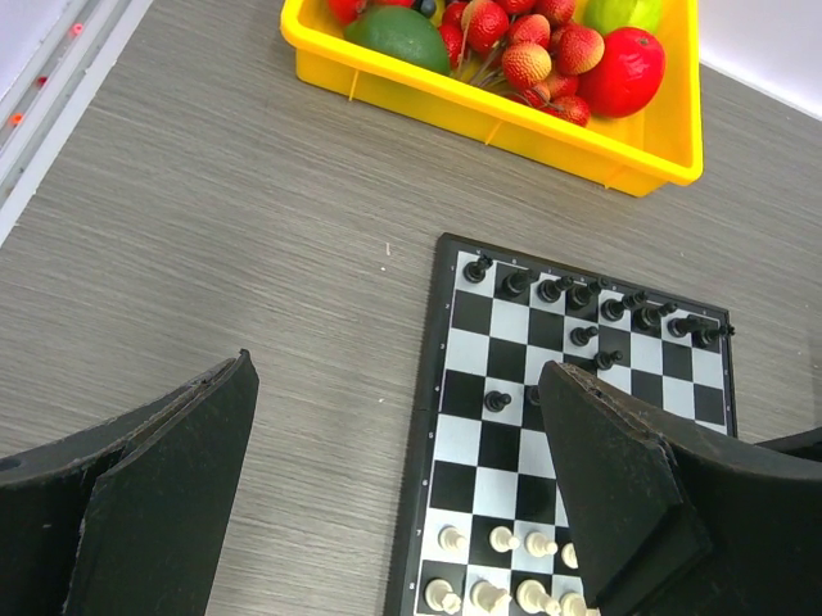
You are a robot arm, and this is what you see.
[request] how far r the fingers from the small black pawn at (497, 401)
A rough figure will do.
[reply] 9 inches
[request] Teleop check — nudging the hand 1.4 inches forward, would it still be short of the board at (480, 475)?
[reply] yes
[request] How far is the white pawn at (441, 597) from my fingertips? A rough figure will do.
[reply] 9 inches
[request] Measure the sideways offset of the board from the jaws. A rough figure will do.
[reply] right by 2 inches
